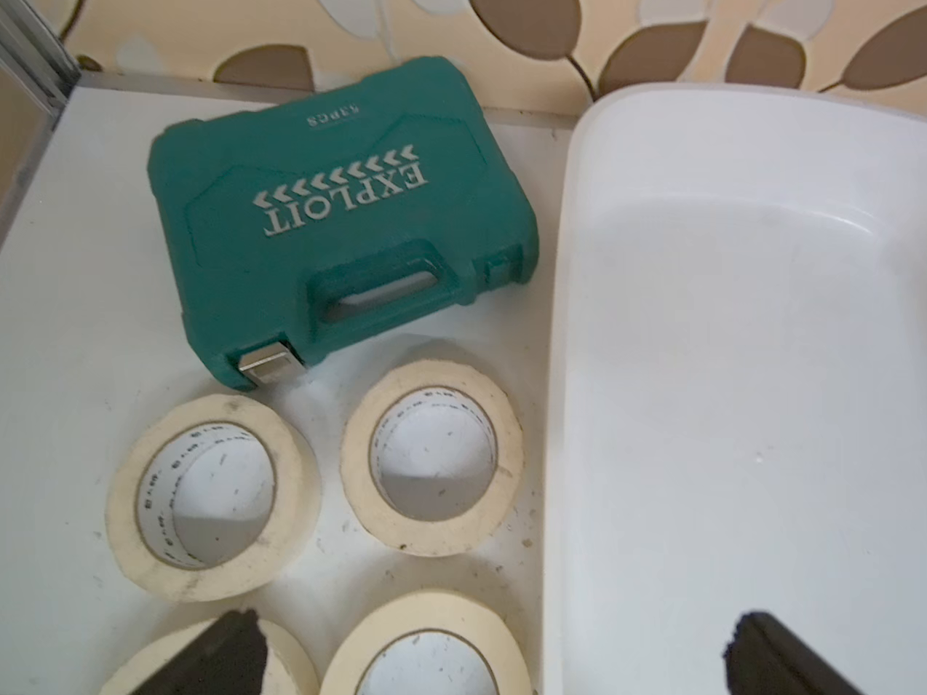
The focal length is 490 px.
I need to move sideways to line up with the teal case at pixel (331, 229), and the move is 0.114 m left.
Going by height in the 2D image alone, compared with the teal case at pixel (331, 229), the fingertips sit lower.
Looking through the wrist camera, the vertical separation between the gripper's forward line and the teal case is 0.012 m up.
